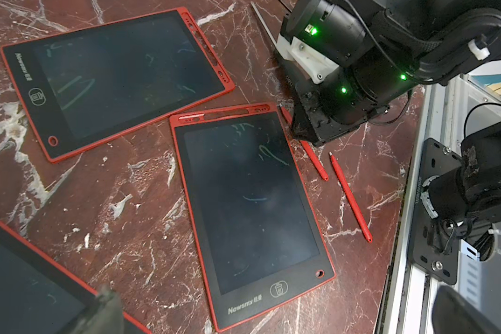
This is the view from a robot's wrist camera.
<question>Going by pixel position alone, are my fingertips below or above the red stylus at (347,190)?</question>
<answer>Below</answer>
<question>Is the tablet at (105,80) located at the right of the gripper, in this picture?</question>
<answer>No</answer>
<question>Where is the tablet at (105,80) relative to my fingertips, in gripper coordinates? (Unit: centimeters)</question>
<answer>Left by 20 centimeters, down by 4 centimeters, forward by 29 centimeters</answer>
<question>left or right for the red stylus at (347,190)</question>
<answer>Right</answer>
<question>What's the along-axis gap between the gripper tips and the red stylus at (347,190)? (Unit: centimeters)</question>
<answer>27 centimeters</answer>
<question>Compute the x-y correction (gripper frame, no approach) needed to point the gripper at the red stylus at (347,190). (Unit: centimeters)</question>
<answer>Right by 10 centimeters, down by 18 centimeters</answer>
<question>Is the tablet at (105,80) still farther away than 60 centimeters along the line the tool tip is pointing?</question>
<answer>No</answer>
